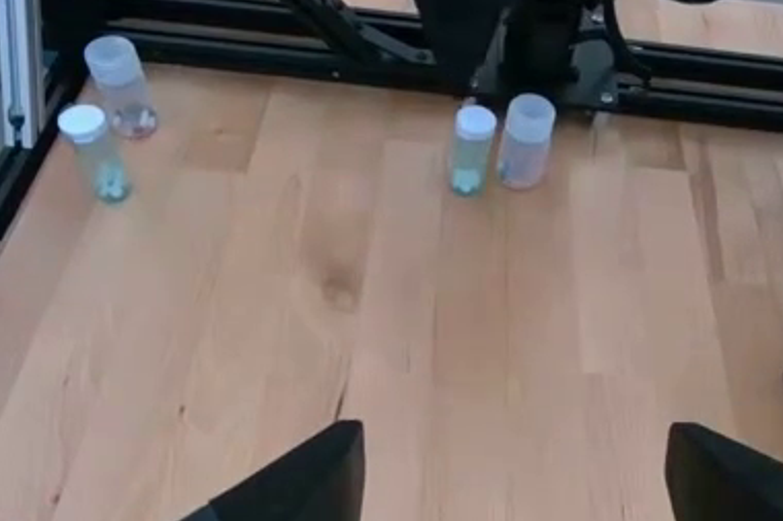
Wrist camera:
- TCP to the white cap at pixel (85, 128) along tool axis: 338 millimeters
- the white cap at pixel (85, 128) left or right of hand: left
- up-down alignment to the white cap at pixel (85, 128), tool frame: 37 millimeters up
